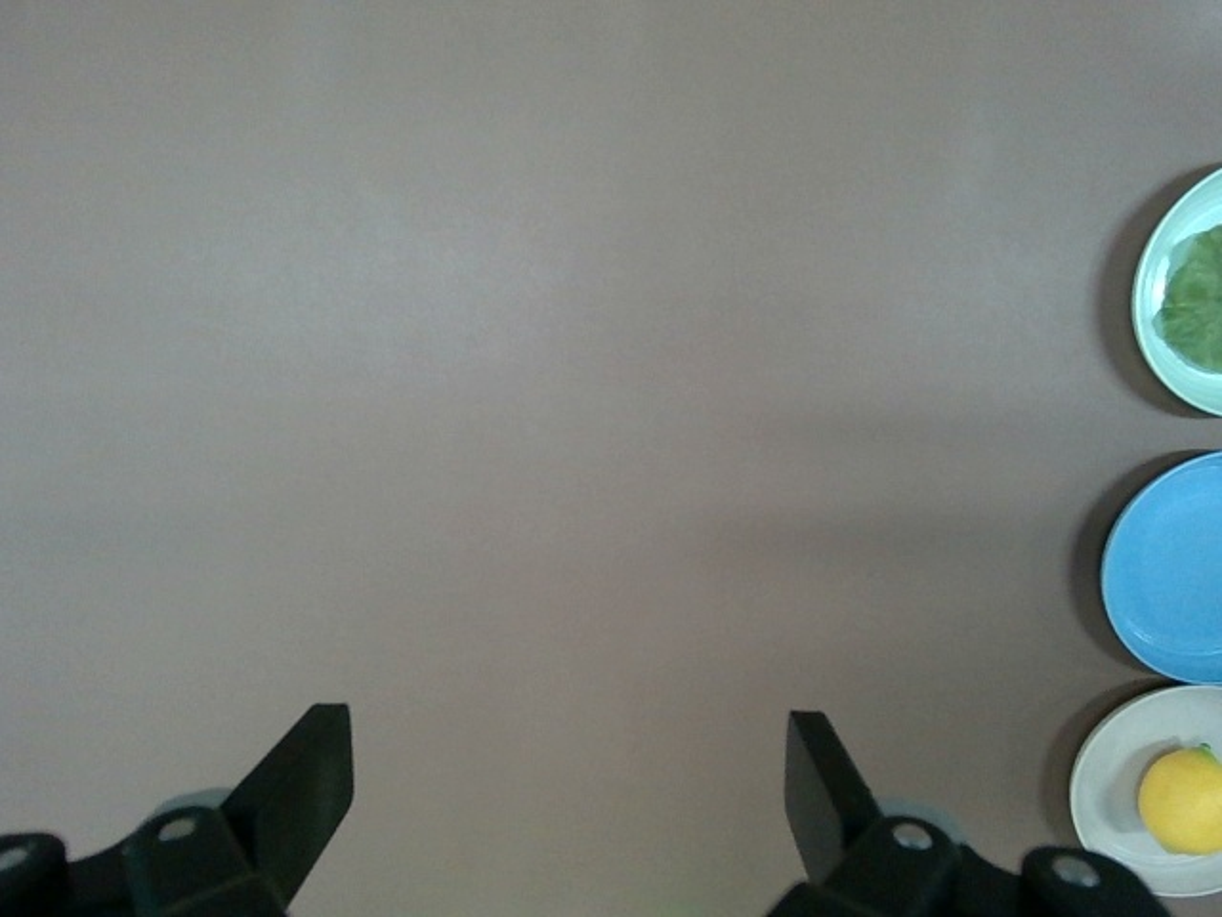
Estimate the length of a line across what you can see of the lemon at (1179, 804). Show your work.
True span ≈ 8.2 cm
Endpoints: (1179, 749), (1179, 853)
Span in pixels = 853 - 749 = 104 px
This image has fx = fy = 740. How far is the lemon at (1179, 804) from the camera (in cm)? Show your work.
Distance = focal length · true span / span in pixels = 740 · 8.2 / 104 = 58.3 cm
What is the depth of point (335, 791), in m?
0.144
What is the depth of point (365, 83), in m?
0.576
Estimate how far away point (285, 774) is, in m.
0.122
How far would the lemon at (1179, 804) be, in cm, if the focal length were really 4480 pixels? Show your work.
Distance = focal length · true span / span in pixels = 4480 · 8.2 / 104 = 353.2 cm
